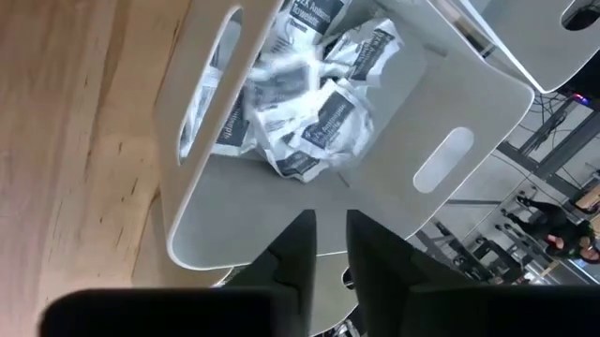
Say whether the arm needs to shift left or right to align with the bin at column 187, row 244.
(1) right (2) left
2
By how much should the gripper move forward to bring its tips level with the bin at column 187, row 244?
1.5 cm
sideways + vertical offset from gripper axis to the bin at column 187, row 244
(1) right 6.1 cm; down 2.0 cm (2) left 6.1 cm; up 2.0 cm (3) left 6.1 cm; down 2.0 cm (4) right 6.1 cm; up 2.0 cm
3
